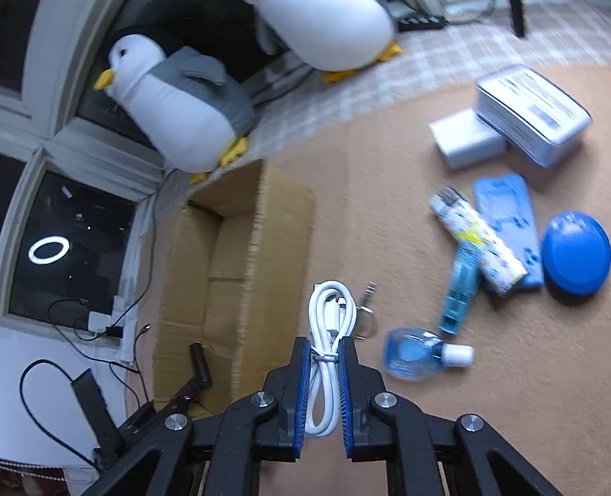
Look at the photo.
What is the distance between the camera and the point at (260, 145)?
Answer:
37.1cm
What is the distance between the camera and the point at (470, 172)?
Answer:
17.3cm
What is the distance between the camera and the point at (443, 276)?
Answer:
16.8cm
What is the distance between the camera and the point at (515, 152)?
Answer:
15.2cm
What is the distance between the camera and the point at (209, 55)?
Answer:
37.0cm
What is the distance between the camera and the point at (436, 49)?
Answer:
22.4cm
